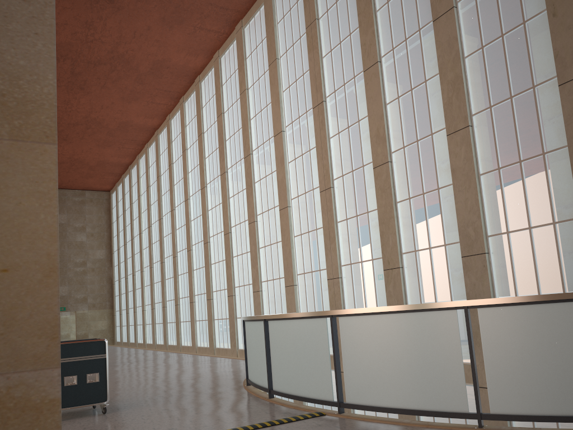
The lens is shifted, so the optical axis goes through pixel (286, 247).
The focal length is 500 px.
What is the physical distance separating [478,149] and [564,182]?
2.61 m

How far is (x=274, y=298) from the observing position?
23.3 meters

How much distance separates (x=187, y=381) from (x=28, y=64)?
11.5m

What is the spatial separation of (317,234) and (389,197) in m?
4.58

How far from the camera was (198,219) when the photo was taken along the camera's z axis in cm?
3229

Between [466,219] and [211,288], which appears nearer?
[466,219]

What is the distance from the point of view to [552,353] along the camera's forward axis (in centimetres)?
648

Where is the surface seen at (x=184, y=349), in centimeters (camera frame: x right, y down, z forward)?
(-707, 711, 3448)

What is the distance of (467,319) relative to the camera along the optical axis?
22.9 ft

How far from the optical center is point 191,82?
3272 centimetres

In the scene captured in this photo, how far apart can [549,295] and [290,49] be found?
18498mm

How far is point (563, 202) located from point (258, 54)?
1783 centimetres

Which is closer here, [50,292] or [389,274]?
[50,292]

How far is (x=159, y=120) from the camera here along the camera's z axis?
38610mm

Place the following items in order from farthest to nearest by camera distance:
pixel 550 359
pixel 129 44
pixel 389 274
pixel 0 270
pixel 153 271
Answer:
pixel 153 271, pixel 129 44, pixel 389 274, pixel 550 359, pixel 0 270

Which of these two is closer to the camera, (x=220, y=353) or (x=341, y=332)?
(x=341, y=332)

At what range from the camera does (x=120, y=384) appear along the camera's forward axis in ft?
49.9

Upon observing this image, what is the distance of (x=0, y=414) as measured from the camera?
13.6ft

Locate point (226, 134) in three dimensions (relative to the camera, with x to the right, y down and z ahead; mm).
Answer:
(-3407, -6447, 28310)

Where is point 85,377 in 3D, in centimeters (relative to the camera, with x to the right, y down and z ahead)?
(-411, 266, 1011)

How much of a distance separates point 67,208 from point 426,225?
1959 inches

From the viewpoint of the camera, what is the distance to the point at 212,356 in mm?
23469

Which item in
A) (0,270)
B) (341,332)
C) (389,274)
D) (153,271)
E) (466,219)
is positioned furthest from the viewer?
(153,271)
